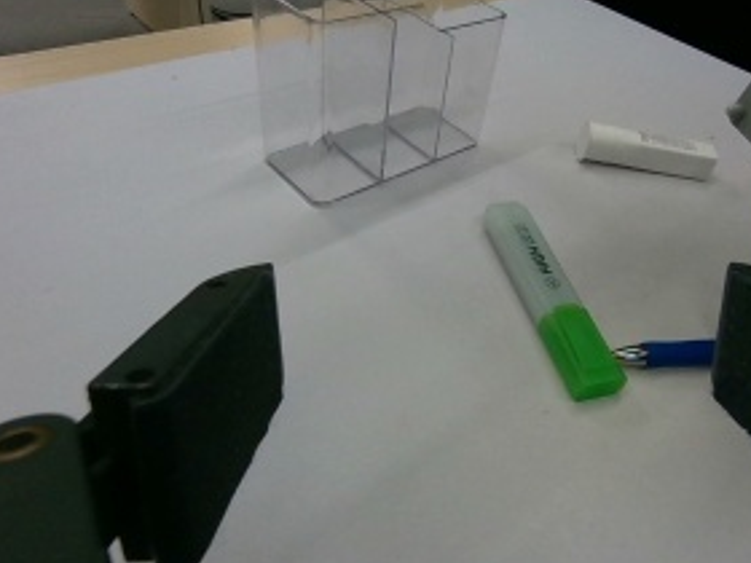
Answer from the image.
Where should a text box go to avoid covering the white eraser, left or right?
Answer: left
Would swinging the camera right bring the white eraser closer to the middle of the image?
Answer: yes
